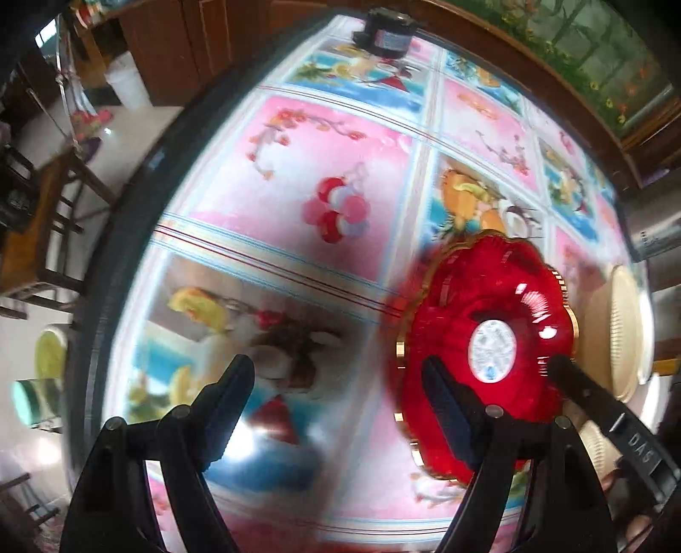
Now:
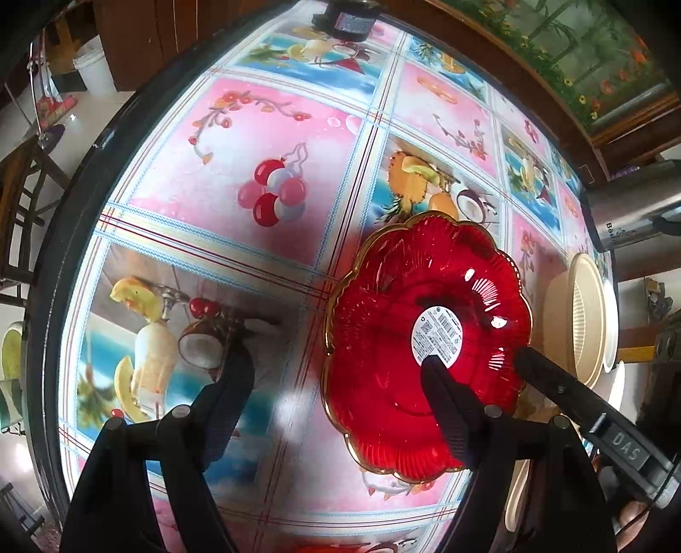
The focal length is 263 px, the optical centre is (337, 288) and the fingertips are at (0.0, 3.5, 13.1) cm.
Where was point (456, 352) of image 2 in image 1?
[508, 362]
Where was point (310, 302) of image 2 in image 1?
[374, 316]
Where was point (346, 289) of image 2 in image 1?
[419, 307]
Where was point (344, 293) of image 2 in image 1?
[417, 310]
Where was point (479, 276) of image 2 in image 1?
[529, 290]
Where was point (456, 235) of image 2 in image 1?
[509, 252]
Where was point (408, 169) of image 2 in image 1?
[459, 188]
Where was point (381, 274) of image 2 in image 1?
[447, 291]
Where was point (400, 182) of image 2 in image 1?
[453, 200]
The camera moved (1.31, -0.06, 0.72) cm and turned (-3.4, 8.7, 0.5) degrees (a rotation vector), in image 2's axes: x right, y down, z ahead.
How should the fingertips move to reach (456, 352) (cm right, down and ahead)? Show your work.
Match in image 1: (508, 362)
Lens distortion: too large to triangulate
Estimated depth ≈ 16.3 cm
Right of the camera ≈ 8.1 cm
Down from the camera ≈ 4.4 cm
From the fingertips = (right, down, depth) - fingertips = (8.1, 4.4, 16.3) - (0.0, 3.5, 13.1) = (8.1, 0.9, 3.2) cm
Is that point where the fingertips would close? no
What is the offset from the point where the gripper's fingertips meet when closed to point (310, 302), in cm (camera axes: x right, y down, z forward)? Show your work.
Match in image 1: (374, 316)
Lens distortion: small
With the camera's turn undone = (374, 316) rotated by (3.4, -8.7, -0.5) degrees = (334, 300)
Shift in x = 334 - 310 = 24 px
Pixels from centre = 334 - 337 = -3 px
Depth = (focal length · move right - pixels from centre · move ahead) / shift = (263 · 1.31 - (-3) · 0.72) / 24 = (344.53 - (-2.16)) / 24 = 346.69 / 24 = 14.4 cm
Right of the camera = (x - centre x) · depth / focal length = (310 - 337) · 14.4 / 263 = -1.5 cm
Down from the camera = (y - centre y) · depth / focal length = (302 - 288) · 14.4 / 263 = 0.8 cm
From the fingertips = (right, down, depth) - fingertips = (-1.5, 0.8, 14.4) - (0.0, 3.5, 13.1) = (-1.5, -2.7, 1.3) cm
Is that point where the fingertips would close? no
